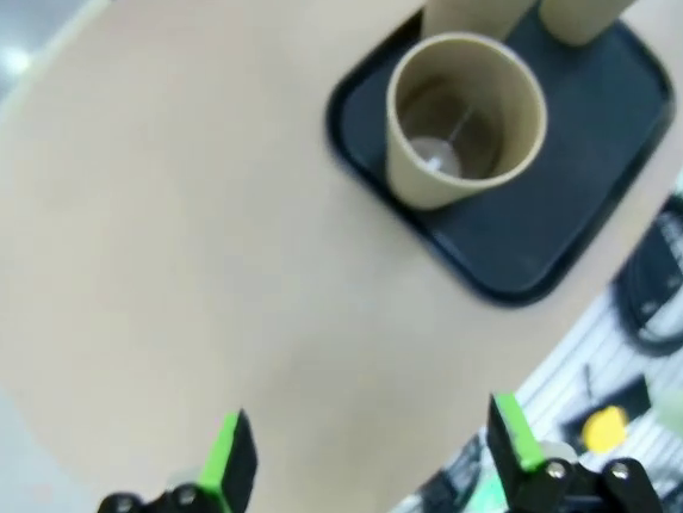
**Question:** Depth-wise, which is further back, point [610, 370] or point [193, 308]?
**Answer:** point [610, 370]

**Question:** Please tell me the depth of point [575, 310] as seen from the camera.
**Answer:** approx. 360 millimetres

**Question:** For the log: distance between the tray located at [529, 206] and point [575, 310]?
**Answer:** approx. 106 millimetres

